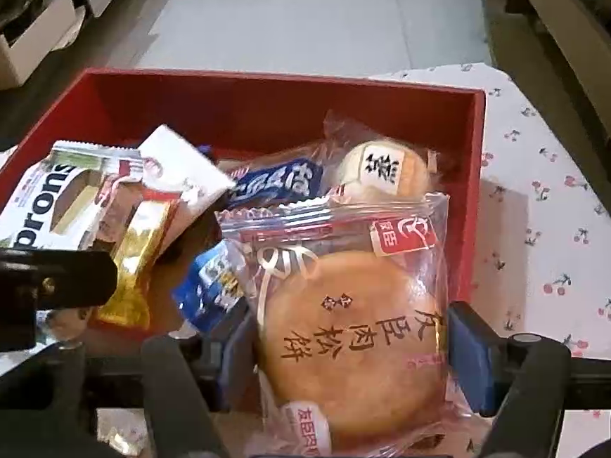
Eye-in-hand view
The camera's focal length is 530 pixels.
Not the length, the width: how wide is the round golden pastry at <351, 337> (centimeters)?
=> Something like 4.7 centimeters.
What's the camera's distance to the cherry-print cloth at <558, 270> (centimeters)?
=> I'd say 29.0 centimeters.
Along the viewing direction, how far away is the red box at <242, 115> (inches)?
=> Estimated at 13.4 inches.
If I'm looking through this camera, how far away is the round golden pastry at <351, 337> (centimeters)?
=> About 12.7 centimeters.
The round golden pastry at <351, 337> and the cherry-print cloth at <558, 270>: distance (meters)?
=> That's roughly 0.203 meters.
